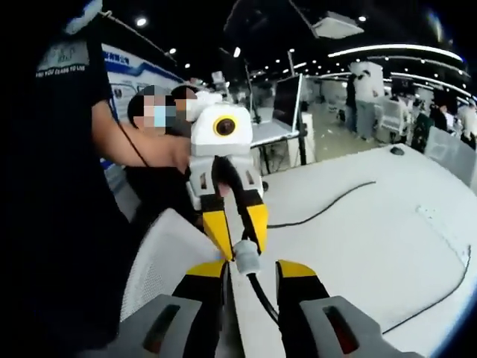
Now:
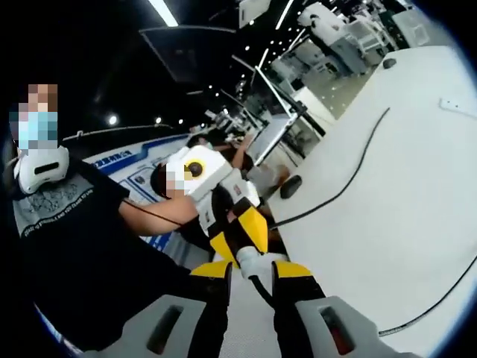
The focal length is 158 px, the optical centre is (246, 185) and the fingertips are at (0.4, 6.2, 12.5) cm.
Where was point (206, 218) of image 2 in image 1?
[200, 183]
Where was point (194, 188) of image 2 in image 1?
[205, 142]
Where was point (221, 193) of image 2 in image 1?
[228, 168]
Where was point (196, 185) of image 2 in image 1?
[211, 141]
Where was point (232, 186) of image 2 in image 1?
[243, 170]
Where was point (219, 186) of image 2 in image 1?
[226, 159]
